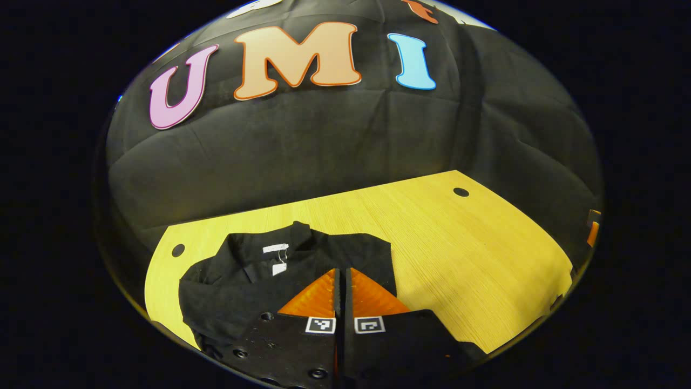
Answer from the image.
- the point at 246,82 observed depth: 27.3 cm
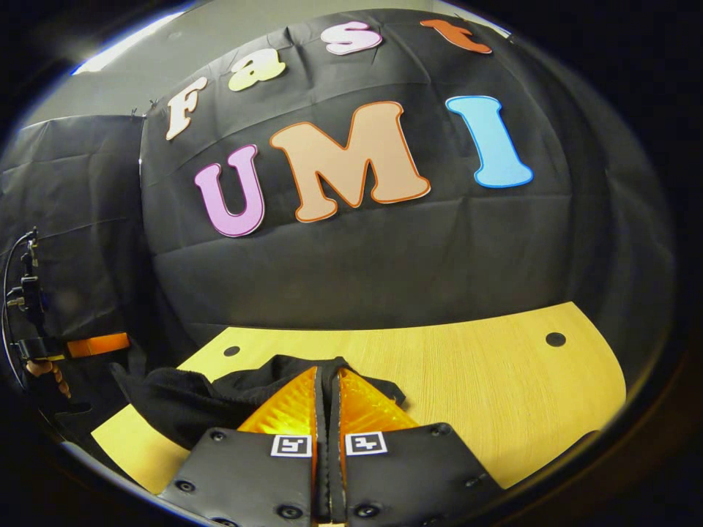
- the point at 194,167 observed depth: 65.2 cm
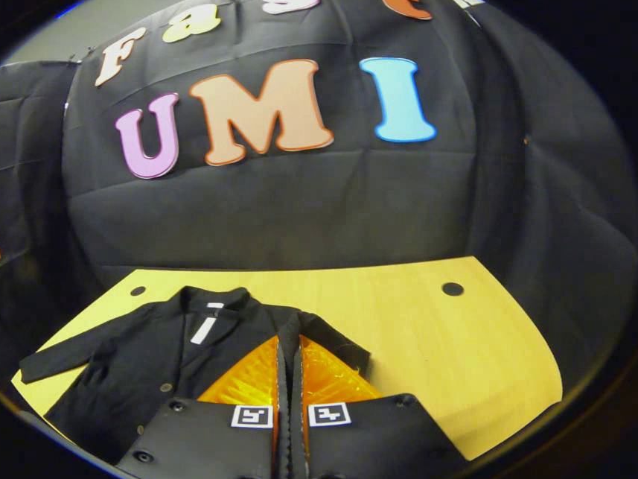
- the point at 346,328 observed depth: 42.9 cm
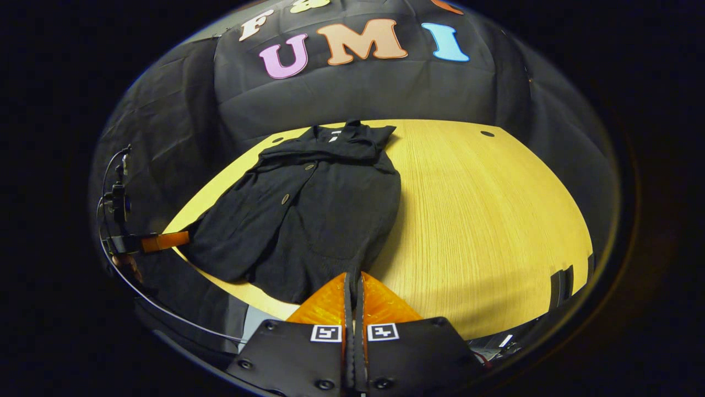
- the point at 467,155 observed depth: 36.8 cm
